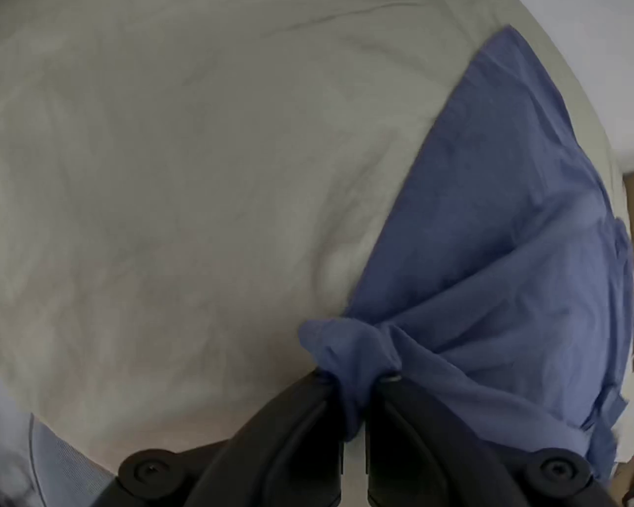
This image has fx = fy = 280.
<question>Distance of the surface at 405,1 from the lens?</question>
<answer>around 14.6 centimeters</answer>
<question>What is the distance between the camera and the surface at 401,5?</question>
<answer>around 14.4 centimeters</answer>
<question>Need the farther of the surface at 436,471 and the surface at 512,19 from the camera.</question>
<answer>the surface at 512,19</answer>
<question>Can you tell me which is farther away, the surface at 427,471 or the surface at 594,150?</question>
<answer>the surface at 594,150</answer>
